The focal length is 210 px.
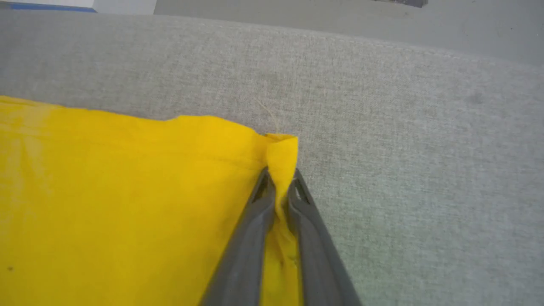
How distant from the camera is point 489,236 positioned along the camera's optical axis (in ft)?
0.388

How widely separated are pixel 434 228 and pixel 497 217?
0.041 m

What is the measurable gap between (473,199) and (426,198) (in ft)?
0.097

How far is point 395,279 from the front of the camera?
114 millimetres

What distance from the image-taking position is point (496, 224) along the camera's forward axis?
12.0cm

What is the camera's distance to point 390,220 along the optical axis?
123mm

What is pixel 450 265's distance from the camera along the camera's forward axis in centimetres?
11.5

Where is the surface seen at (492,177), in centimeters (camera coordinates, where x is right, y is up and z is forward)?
(13.8, -1.7, 12.6)

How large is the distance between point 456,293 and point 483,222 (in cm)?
4.5

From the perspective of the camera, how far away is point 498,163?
0.128 m

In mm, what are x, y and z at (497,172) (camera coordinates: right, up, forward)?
(142, -13, 126)

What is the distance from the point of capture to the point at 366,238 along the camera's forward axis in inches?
4.67

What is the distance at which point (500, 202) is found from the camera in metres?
0.122

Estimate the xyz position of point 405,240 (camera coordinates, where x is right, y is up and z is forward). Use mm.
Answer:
(75, -51, 117)

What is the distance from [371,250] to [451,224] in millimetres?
51

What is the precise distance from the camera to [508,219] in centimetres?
12.0
